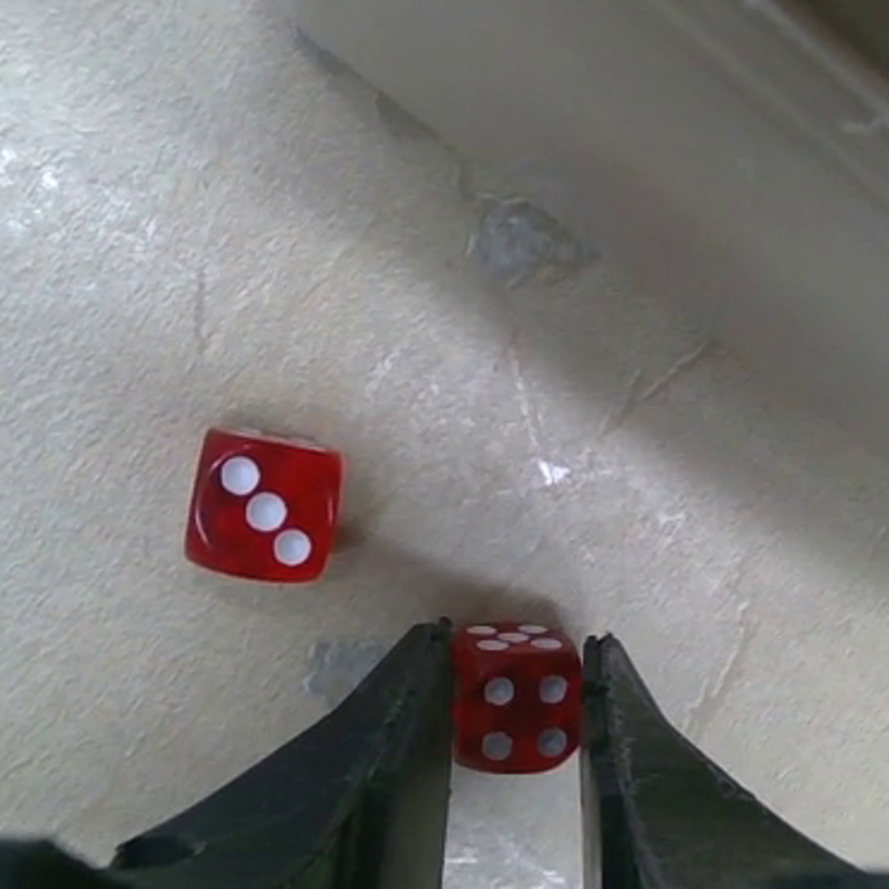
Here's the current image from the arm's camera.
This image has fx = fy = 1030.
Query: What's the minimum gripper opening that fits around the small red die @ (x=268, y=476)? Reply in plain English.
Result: The width of the small red die @ (x=268, y=476) is 0.7 in.
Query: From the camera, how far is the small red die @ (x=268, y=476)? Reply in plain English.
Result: The estimated depth of the small red die @ (x=268, y=476) from the camera is 5.0 in.
